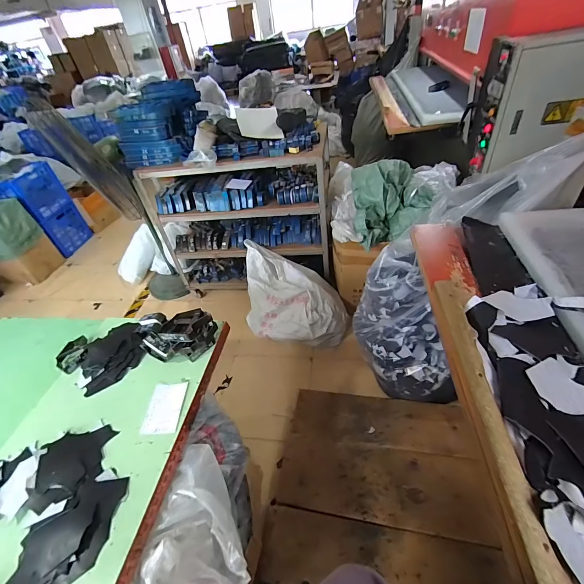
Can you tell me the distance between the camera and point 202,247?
212.6 centimetres

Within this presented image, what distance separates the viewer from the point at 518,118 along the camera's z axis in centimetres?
113.8

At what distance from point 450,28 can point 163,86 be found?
5.220 feet

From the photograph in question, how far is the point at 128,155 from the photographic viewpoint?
175.6 cm

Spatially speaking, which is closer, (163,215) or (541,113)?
(541,113)

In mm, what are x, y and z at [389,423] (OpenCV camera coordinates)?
(464, 628, 1476)

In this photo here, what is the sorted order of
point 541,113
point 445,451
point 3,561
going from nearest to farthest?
point 3,561 < point 541,113 < point 445,451

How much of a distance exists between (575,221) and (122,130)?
1.979m

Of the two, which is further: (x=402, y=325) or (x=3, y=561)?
(x=402, y=325)

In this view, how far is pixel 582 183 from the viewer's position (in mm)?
825

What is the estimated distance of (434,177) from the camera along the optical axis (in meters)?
1.518

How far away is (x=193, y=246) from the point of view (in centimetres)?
213.3

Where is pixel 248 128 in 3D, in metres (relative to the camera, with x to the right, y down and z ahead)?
(-0.229, -0.867, 1.636)

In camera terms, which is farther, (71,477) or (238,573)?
(71,477)

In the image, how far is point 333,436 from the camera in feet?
4.701

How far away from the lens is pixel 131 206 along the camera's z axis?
196.4cm

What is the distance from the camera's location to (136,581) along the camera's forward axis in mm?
654

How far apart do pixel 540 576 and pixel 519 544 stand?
0.033m

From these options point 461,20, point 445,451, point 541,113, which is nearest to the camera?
point 541,113

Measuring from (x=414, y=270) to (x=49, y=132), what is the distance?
2.091 meters

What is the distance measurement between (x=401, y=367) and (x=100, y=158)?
1.944 m

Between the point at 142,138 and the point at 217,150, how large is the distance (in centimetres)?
42.0

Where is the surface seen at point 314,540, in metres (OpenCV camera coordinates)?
(0.080, 0.874, 1.084)
